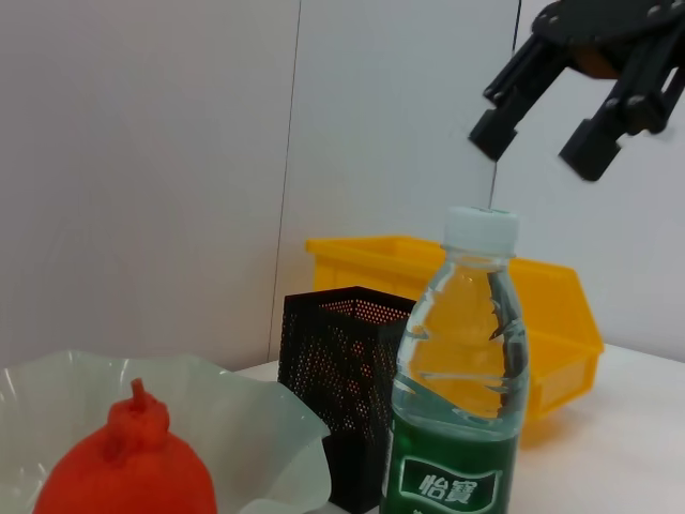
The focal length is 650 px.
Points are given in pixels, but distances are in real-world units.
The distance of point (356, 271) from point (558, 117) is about 45.0 cm.
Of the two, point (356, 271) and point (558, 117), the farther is point (558, 117).
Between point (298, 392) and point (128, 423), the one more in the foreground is point (128, 423).
